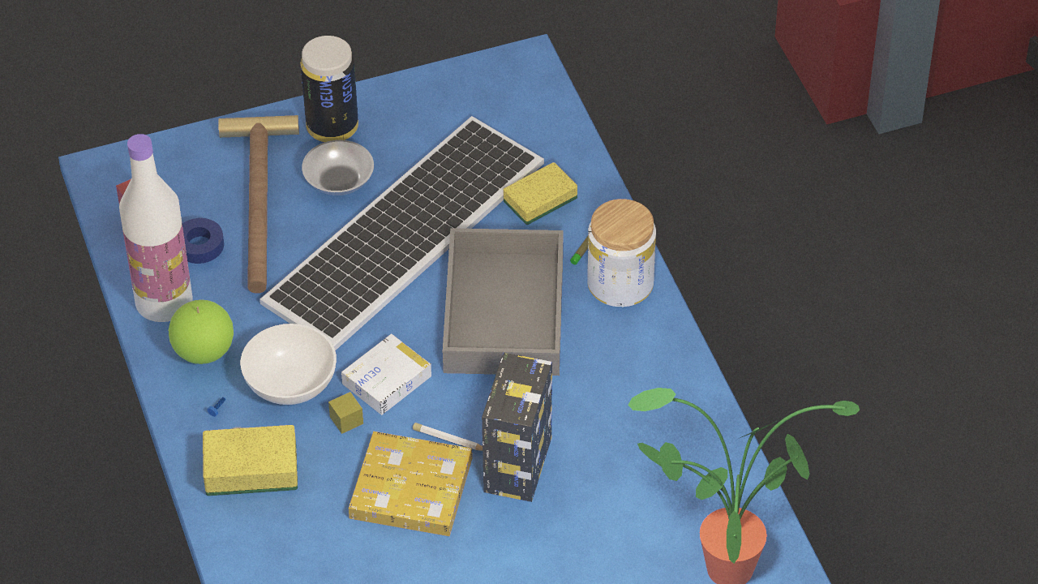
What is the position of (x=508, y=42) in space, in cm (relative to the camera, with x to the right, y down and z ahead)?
(-2.0, -45.8, 517.9)

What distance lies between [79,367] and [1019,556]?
1564mm

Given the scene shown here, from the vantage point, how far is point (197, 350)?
11.850ft

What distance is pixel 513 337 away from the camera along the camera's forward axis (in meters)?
3.684

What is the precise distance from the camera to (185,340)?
3.609 m

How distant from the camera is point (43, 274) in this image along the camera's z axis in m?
4.817

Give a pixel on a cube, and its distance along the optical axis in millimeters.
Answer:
(345, 412), 3567 millimeters

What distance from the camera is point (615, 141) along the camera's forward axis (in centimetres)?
501.4

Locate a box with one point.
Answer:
(410, 483)

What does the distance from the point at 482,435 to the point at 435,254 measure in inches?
15.97

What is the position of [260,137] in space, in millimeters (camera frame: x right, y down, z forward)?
(-357, -213, 3891)

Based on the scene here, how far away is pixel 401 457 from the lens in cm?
353.0

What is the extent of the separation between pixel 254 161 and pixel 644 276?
57.8 cm

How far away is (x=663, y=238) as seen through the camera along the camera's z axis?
4.863 meters

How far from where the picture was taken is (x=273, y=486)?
11.537 feet

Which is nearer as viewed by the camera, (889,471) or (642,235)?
(642,235)

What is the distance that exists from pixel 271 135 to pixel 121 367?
0.895 meters

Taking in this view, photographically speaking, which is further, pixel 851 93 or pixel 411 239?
pixel 851 93

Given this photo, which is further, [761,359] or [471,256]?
[761,359]
